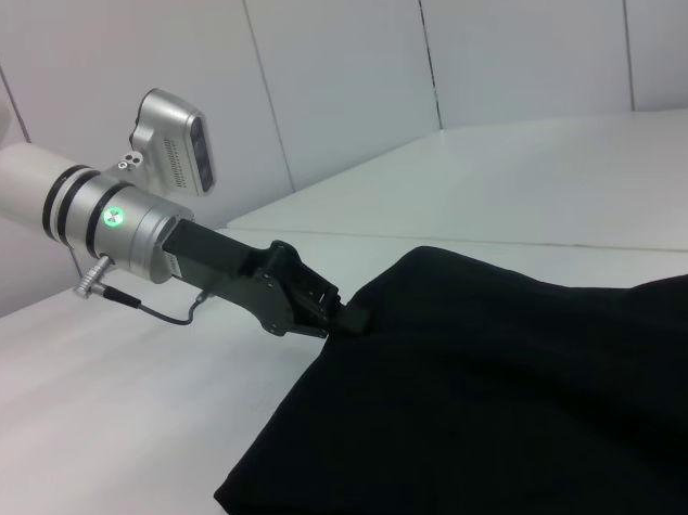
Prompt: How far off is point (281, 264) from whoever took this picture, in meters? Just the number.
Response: 0.423

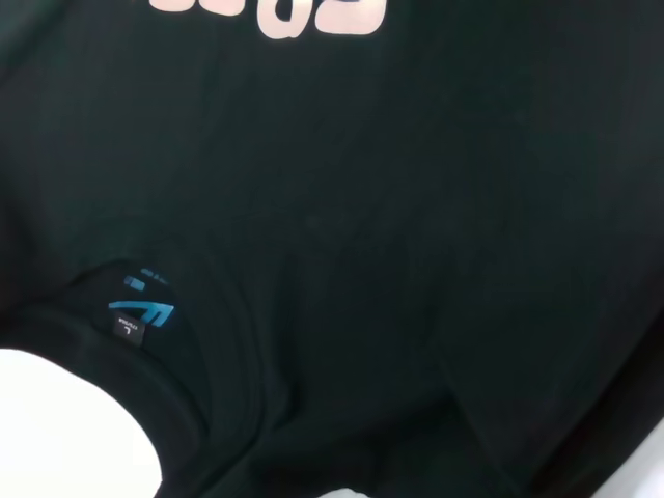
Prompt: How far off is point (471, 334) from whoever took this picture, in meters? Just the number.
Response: 0.214

